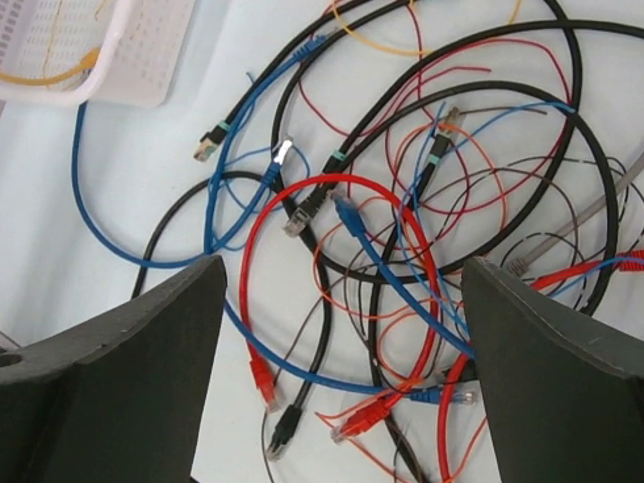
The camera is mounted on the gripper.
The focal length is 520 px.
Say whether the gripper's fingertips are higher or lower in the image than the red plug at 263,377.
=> higher
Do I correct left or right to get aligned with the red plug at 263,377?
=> left
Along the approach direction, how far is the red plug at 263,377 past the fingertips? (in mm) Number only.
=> 67
